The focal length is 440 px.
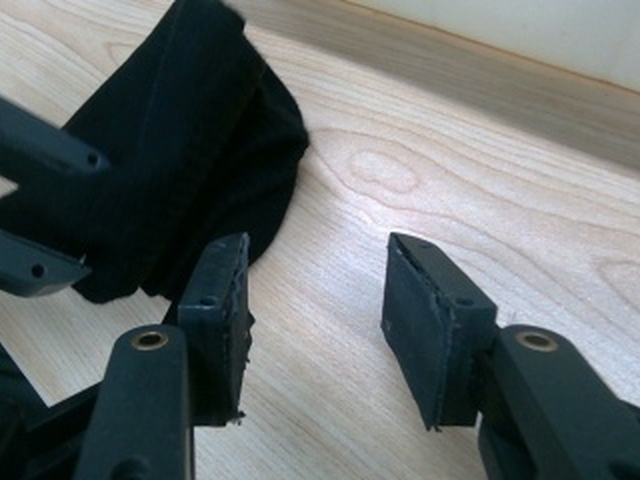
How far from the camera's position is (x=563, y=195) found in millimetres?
130

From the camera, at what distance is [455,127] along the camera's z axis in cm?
14.7

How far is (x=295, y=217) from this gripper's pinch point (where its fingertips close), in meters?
0.037

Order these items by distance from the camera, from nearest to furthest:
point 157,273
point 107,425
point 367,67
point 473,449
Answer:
1. point 107,425
2. point 473,449
3. point 157,273
4. point 367,67

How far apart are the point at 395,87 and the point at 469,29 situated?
0.029 m

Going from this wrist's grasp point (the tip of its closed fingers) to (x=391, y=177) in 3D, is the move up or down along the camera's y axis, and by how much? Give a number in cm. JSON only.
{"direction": "up", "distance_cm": 2.7}

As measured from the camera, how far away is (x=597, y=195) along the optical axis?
0.128m

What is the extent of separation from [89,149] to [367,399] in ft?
0.331

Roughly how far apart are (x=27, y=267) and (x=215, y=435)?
2.74 inches

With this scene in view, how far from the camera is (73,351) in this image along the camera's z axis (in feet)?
0.479

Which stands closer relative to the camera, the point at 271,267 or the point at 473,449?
the point at 473,449

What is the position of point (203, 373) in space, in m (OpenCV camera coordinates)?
(-0.019, 0.022, 0.069)

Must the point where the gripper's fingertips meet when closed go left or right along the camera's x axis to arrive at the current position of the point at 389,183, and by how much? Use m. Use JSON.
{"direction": "right", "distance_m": 0.024}

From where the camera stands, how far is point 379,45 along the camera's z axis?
0.550 feet

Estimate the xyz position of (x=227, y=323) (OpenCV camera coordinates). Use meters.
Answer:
(-0.015, 0.013, 0.069)

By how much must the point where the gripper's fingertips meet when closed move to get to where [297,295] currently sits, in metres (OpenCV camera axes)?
(-0.006, 0.011, 0.024)

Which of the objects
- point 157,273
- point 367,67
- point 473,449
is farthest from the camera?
point 367,67

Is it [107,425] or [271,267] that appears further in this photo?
[271,267]

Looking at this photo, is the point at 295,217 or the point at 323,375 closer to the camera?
the point at 323,375

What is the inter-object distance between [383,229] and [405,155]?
0.027m

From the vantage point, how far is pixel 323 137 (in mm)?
157

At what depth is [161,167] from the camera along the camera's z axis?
11.8 centimetres

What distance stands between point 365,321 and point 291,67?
0.107m

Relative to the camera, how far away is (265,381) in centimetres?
12.8

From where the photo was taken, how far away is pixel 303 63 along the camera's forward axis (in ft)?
0.569

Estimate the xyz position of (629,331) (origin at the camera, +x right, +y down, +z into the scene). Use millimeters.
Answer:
(76, 23, 114)
